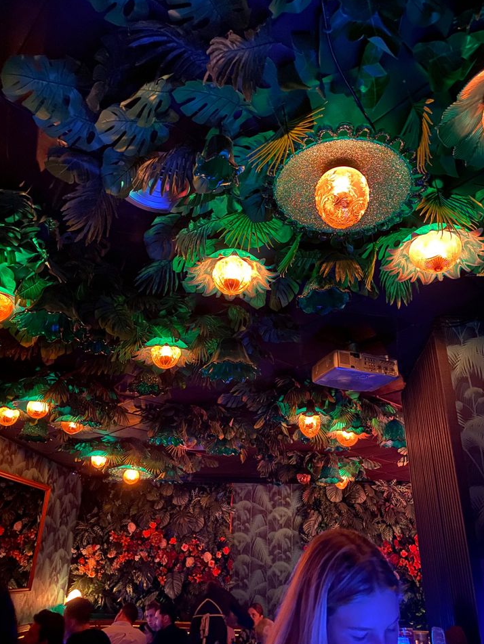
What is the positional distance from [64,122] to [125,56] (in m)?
0.37

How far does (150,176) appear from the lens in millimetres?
2171

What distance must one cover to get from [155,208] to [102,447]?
513 cm

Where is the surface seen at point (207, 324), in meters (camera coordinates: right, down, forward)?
(-0.25, 0.02, 3.73)

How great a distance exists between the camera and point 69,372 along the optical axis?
5.01 meters

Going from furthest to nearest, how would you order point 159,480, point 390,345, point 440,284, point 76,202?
point 159,480 > point 390,345 > point 440,284 > point 76,202

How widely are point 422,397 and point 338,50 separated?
3.25 meters

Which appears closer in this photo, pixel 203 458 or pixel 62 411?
pixel 62 411

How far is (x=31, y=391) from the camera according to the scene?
5.00 m

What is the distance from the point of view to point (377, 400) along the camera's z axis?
5.54 meters

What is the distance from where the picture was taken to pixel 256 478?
995 centimetres

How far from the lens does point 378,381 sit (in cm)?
407

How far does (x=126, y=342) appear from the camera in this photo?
383 cm

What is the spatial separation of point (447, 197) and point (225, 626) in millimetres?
5720

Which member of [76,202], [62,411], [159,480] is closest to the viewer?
[76,202]

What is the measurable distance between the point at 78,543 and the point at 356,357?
8488mm

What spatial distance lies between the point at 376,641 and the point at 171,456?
6.98m

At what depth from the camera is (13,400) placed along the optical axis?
510cm

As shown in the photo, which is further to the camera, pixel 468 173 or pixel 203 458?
pixel 203 458

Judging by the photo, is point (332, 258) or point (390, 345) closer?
point (332, 258)

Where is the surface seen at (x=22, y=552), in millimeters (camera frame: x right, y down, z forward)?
(-3388, 3560, 7754)

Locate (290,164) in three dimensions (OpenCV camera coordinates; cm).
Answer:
(20, -65, 207)

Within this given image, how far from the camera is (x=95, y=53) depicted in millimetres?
1943
